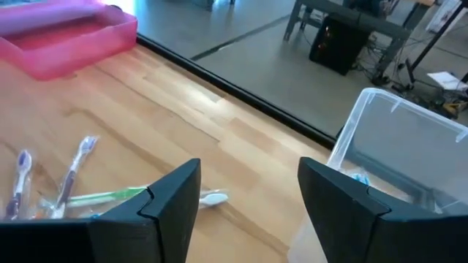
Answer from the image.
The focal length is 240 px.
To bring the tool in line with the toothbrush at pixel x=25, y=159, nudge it left.
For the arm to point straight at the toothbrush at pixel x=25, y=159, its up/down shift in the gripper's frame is 9 cm down.
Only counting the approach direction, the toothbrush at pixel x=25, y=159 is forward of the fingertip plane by 18 cm.
